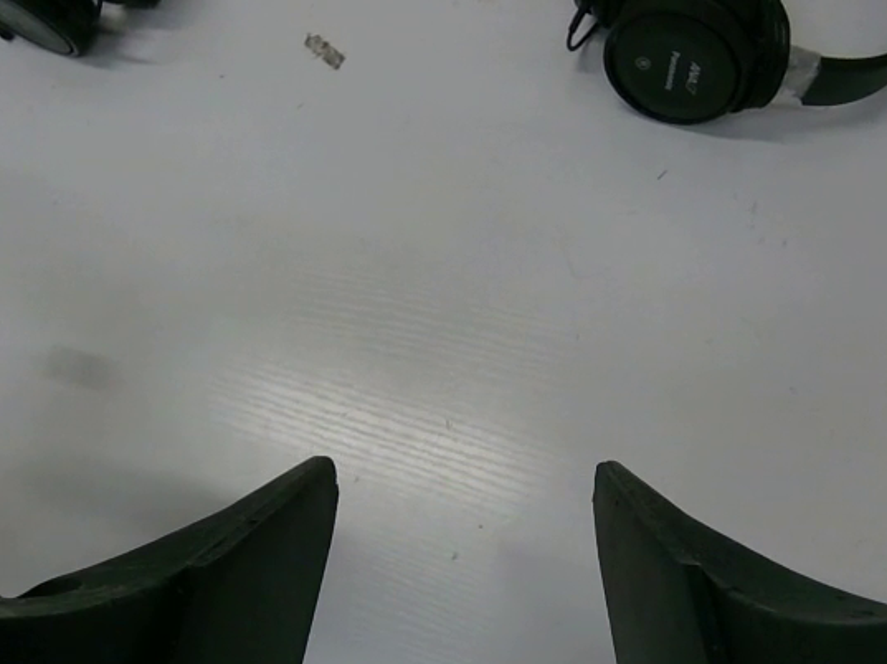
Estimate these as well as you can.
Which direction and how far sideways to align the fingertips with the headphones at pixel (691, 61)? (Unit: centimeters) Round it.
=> 9 centimeters right, more or less.
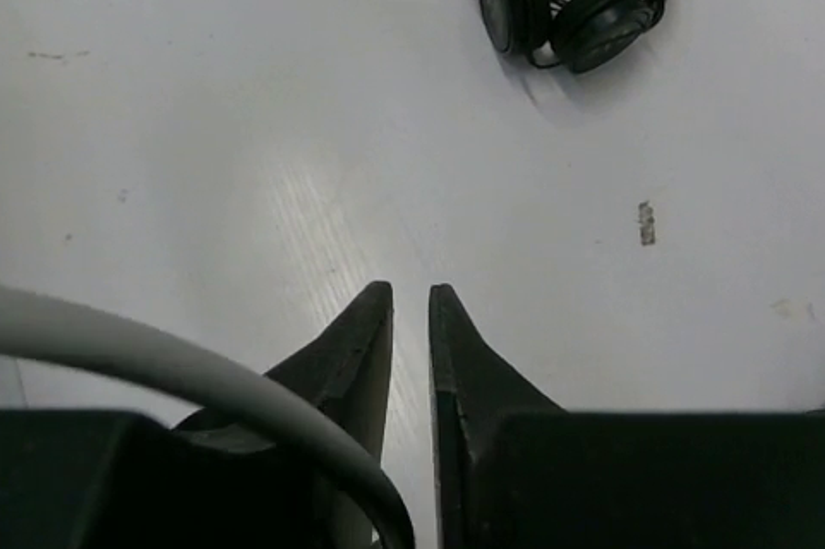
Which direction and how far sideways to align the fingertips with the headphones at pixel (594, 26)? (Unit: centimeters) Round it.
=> 11 centimeters right, more or less.
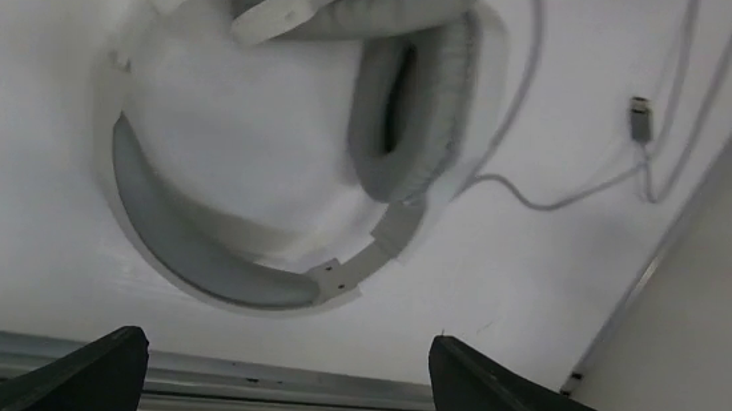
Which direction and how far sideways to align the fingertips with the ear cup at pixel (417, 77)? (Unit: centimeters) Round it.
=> 6 centimeters right, more or less.
